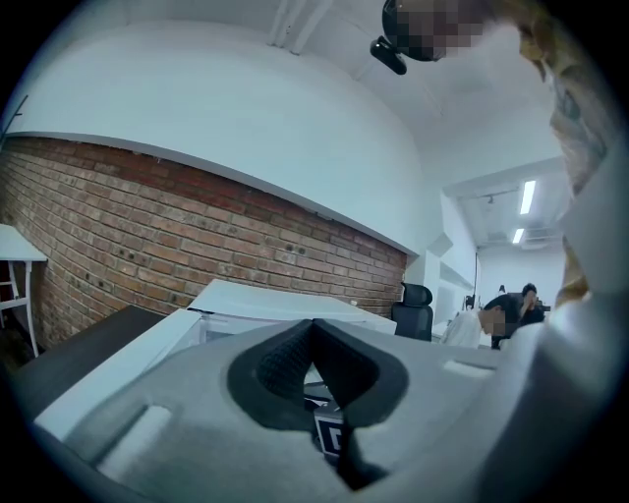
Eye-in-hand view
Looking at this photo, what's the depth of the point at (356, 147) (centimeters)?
84.9 cm
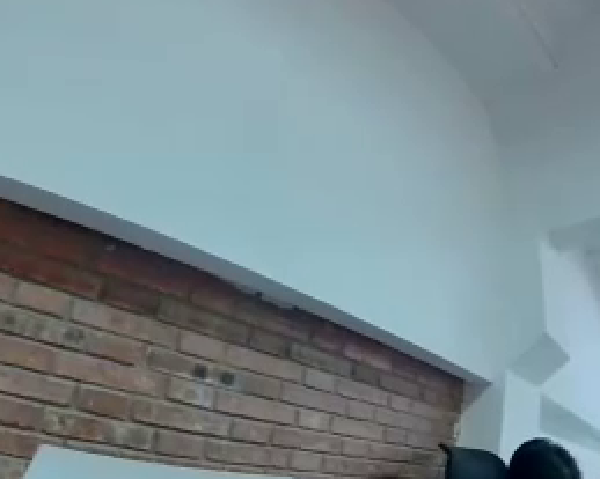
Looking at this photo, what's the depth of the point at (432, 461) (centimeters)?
106.6 cm
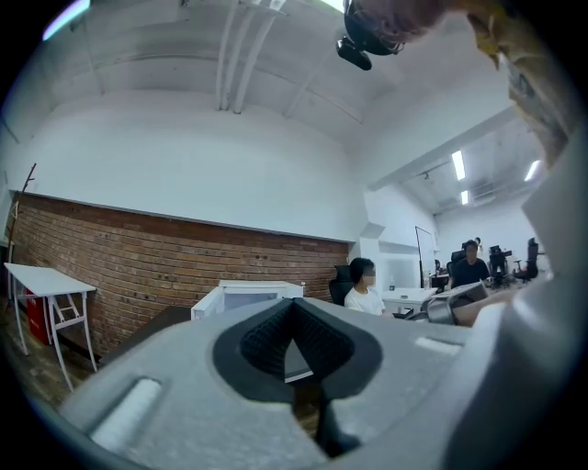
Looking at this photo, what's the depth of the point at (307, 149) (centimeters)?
158.4 cm
